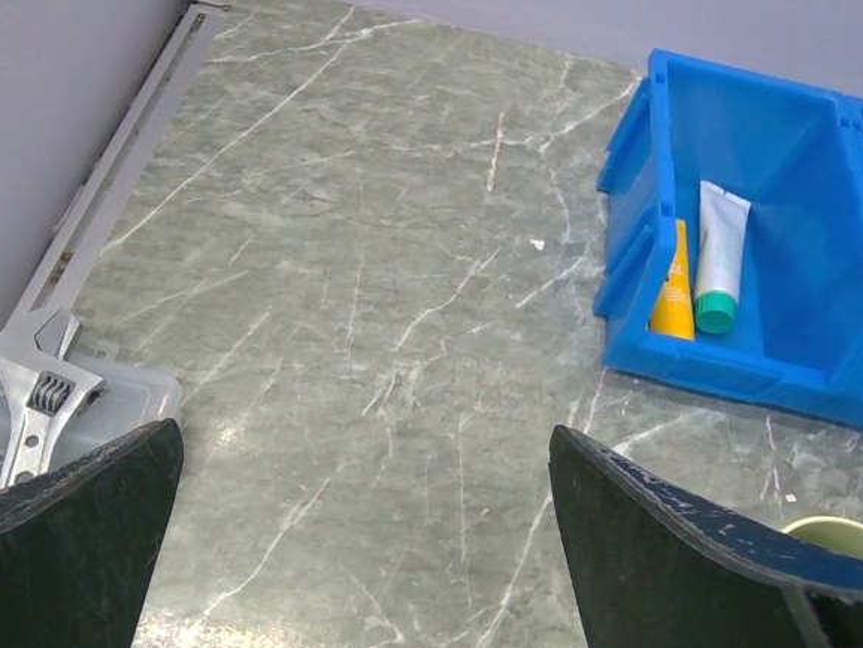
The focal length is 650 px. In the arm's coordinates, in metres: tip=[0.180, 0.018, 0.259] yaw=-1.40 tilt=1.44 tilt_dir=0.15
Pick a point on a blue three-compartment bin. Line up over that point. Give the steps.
Blue three-compartment bin: pixel (832, 351)
Spot straight below the gripper: (313, 623)
Error right in the image ≈ 0.327 m
Error up in the image ≈ 0.164 m
Image right, in the arm's axes = (cos(yaw), sin(yaw)) = (cos(-1.40), sin(-1.40)) = (0.170, -0.985)
Image up, in the arm's axes = (-sin(yaw), cos(yaw)) = (0.985, 0.170)
Move = error right × image right + error up × image up = 0.327 × (0.170, -0.985) + 0.164 × (0.985, 0.170) = (0.217, -0.294) m
Goal = tip + move = (0.180, 0.018) + (0.217, -0.294) = (0.397, -0.276) m
Distance to move = √(0.217² + (-0.294)²) = 0.365 m
Lined up to begin with (within 0.02 m)? 0.365 ≥ 0.02, so no
